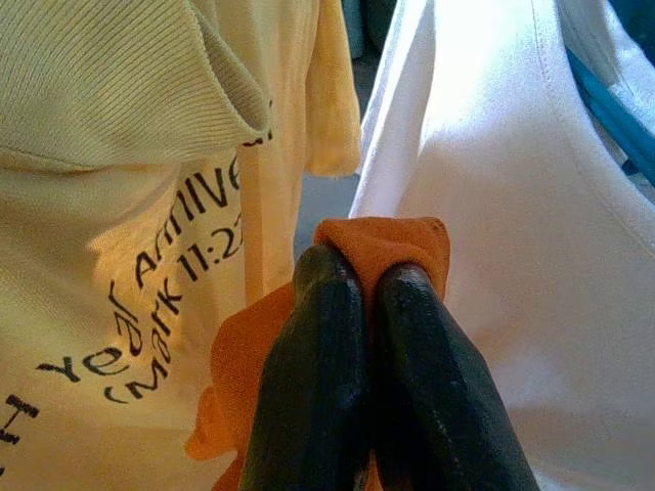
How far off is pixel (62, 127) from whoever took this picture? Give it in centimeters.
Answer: about 10.1 cm
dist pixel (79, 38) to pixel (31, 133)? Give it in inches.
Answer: about 1.0 in
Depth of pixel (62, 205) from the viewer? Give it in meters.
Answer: about 0.121 m
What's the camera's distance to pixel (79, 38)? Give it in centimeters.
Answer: about 9.3 cm
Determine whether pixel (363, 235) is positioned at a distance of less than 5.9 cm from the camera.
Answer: no
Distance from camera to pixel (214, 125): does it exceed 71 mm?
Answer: yes
